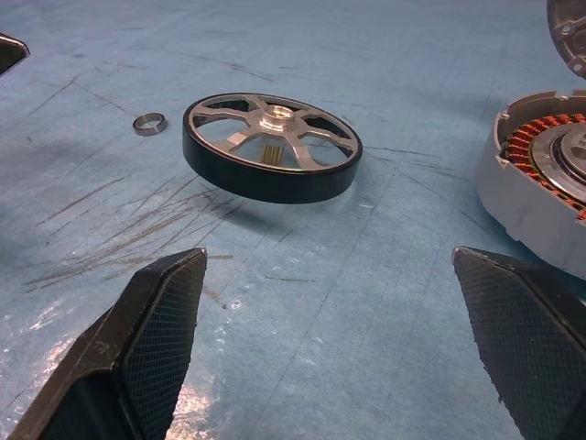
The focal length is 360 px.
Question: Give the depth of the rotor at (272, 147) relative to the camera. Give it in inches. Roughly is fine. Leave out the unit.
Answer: 7

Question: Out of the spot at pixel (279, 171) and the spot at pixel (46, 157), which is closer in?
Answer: spot at pixel (279, 171)

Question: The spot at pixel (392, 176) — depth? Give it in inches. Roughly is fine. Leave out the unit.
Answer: 7

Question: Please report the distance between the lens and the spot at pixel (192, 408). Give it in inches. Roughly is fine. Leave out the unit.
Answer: 4

